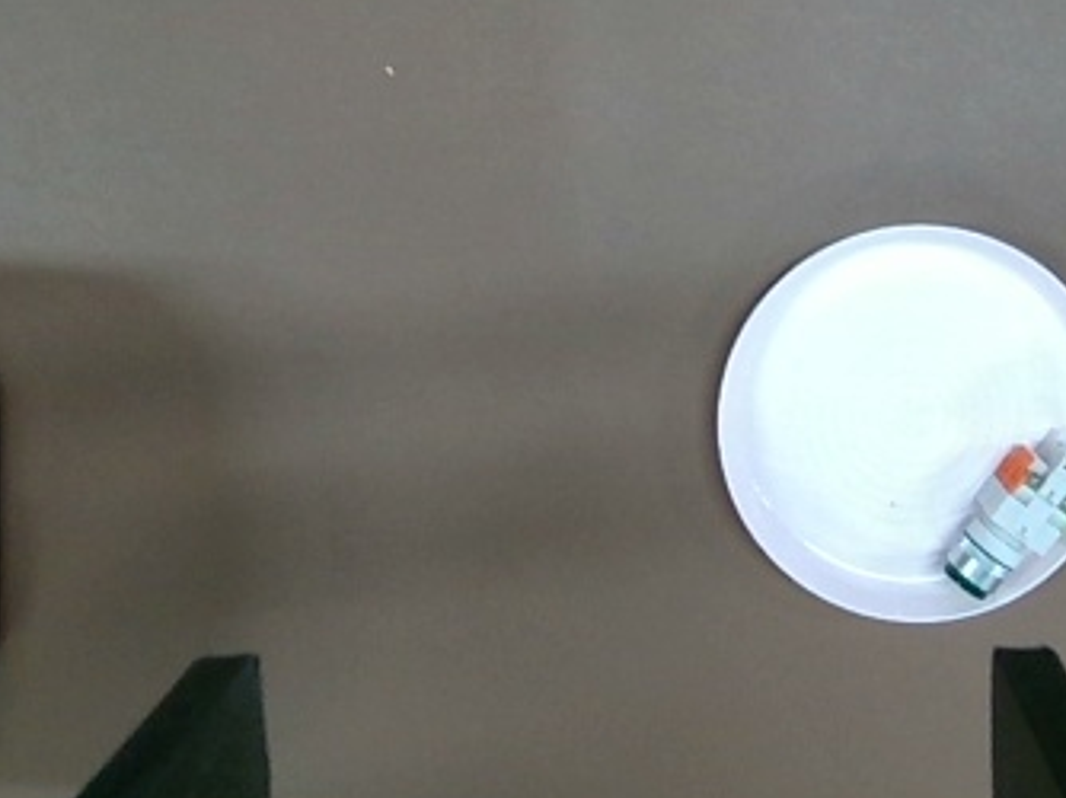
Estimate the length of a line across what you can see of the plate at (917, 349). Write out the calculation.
Real size ~ 18.3 cm
Edge pixels: (919, 228), (919, 620)
Size in pixels = 620 - 228 = 392 px
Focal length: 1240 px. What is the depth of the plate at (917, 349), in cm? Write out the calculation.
Depth = focal length * real size / size in pixels = 1240 * 18.3 / 392 = 57.9 cm
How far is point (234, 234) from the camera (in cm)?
59.5
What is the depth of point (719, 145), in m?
0.58
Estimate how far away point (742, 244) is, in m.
0.59
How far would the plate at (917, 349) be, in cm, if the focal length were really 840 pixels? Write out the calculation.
Depth = focal length * real size / size in pixels = 840 * 18.3 / 392 = 39.2 cm
